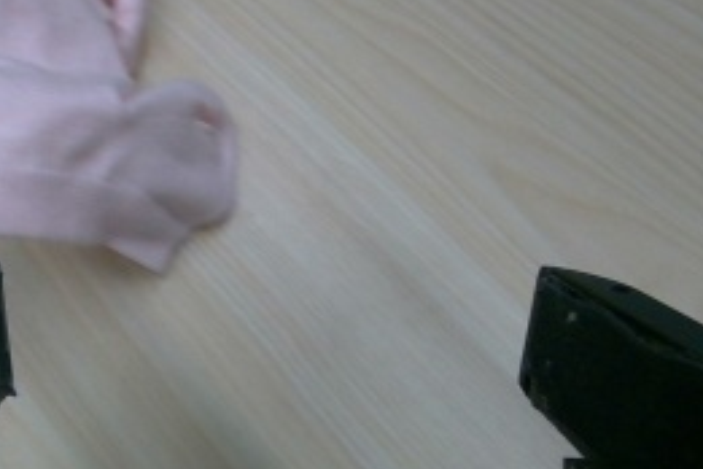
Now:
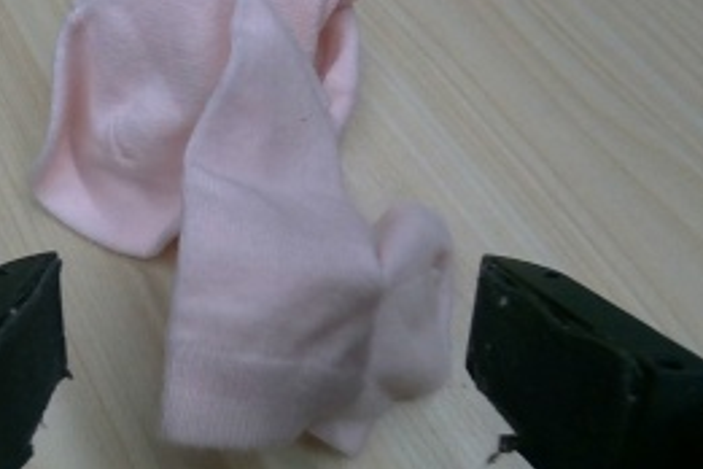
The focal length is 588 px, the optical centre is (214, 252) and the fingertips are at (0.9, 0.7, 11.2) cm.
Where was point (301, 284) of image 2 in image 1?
[58, 112]
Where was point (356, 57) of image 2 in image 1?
out of view
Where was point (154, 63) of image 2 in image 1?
out of view
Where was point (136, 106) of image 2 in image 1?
out of view
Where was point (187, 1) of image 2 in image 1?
out of view
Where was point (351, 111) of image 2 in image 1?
[143, 27]
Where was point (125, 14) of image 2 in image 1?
out of view
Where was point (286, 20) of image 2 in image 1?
out of view
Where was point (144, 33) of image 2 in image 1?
out of view
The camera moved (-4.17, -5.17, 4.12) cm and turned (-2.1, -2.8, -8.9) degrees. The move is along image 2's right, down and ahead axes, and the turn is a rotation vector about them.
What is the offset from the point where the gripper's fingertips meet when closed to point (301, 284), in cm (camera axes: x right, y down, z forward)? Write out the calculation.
In image 1: (58, 112)
Lens distortion: small
Corrected for the turn = (58, 112) rotated by (2.1, 2.8, 8.9) degrees = (112, 70)
Parallax in y = 70 − 284 = -214 px
Pixels from centre = 70 − 252 = -182 px
Depth = (focal length × move down − pixels from centre × move ahead) ÷ parallax = (588 × (-5.17) − (-182) × 4.12) ÷ (-214) = (-3039.96 − (-749.84)) ÷ (-214) = -2290.12 ÷ (-214) = 10.7 cm
Right of the camera = (x − centre x) × depth ÷ focal length = (301 − 214) × 10.7 ÷ 588 = 1.6 cm
Down from the camera = (y − centre y) × depth ÷ focal length = (284 − 252) × 10.7 ÷ 588 = 0.6 cm
From the fingertips = (right, down, depth) − fingertips = (1.6, 0.6, 10.7) − (0.9, 0.7, 11.2) = (0.7, -0.1, -0.5) cm
Is that point where the fingertips would close? yes
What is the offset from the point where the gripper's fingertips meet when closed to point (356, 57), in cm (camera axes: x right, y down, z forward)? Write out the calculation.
In image 1: out of view, so can't triangulate
Depth by eye ≈ 17.0 cm
Right of the camera = (x − centre x) × depth ÷ focal length = (356 − 214) × 17.0 ÷ 588 = 4.1 cm
Down from the camera = (y − centre y) × depth ÷ focal length = (57 − 252) × 17.0 ÷ 588 = -5.6 cm
From the fingertips = (right, down, depth) − fingertips = (4.1, -5.6, 17.0) − (0.9, 0.7, 11.2) = (3.2, -6.3, 5.8) cm
Is that point where the fingertips would close? no
